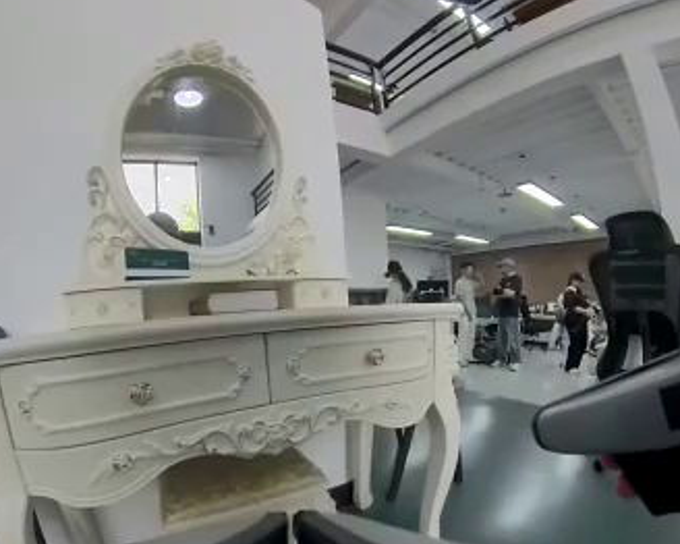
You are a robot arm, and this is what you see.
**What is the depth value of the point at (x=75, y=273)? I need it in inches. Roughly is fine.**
29

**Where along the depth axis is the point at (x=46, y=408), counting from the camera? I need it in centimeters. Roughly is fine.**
33

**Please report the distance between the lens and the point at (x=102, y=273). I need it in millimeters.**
751

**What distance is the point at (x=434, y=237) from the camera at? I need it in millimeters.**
6456

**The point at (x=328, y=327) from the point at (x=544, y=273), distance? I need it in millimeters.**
7184

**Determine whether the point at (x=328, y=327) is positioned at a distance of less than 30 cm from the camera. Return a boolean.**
false

